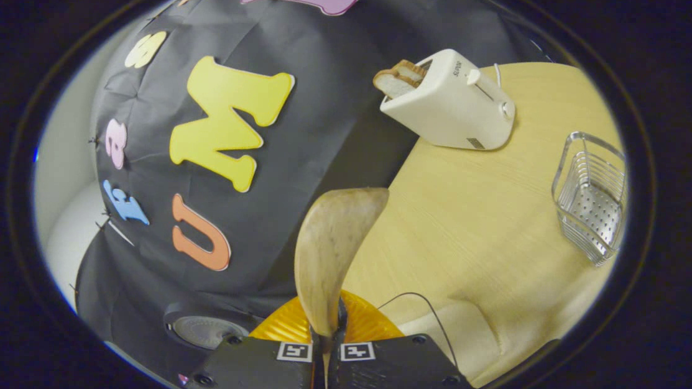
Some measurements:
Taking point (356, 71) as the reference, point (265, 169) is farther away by 9.8 cm.
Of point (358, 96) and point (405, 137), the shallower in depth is point (358, 96).
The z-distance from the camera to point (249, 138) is 44.9 cm.
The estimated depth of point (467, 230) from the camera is 27.3 cm.
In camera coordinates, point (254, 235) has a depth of 58.1 cm.
